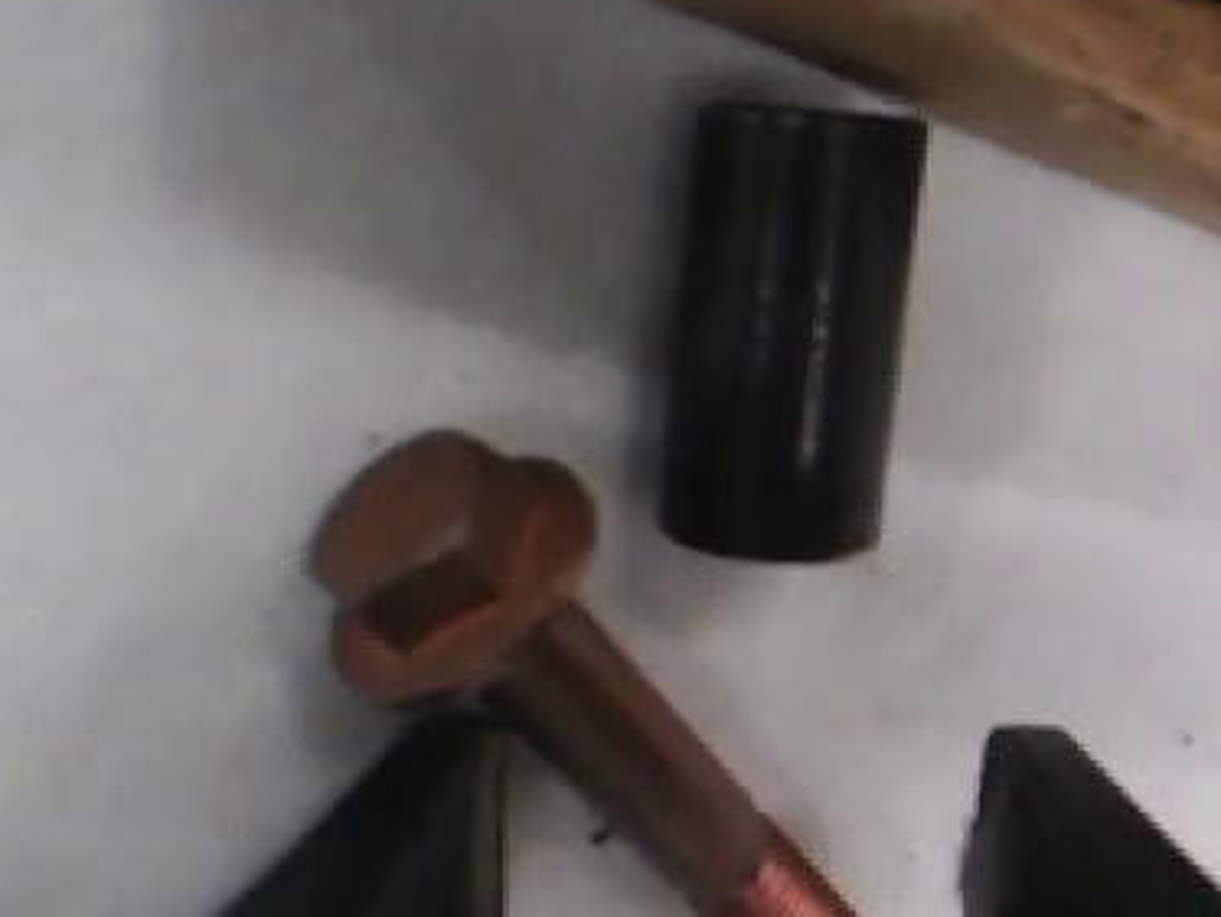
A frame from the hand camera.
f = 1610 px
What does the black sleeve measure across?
1.8 cm
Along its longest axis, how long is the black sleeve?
3.3 cm
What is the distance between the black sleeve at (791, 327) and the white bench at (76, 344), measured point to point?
4.8 cm
